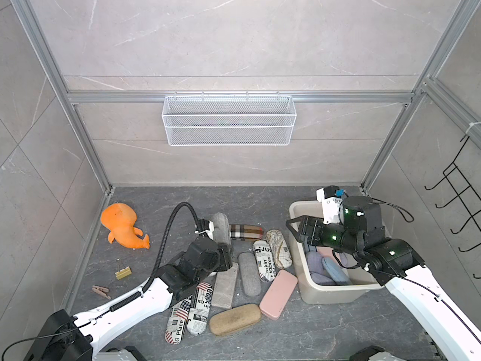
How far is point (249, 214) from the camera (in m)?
1.133
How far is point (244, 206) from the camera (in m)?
1.155
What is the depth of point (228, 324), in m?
0.819
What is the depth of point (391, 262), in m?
0.483
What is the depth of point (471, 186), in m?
0.725
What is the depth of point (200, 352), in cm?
80.1
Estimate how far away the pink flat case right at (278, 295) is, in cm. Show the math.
Opposite edges: (266, 318), (289, 272)
Real size ~ 17.4 cm
Size in the image = sqrt((289 - 266)**2 + (318 - 272)**2) = 51 px
Focal length ~ 270 px
Distance from the camera = focal length * real size / size in the image = 270 * 17.4 / 51 = 92.1 cm
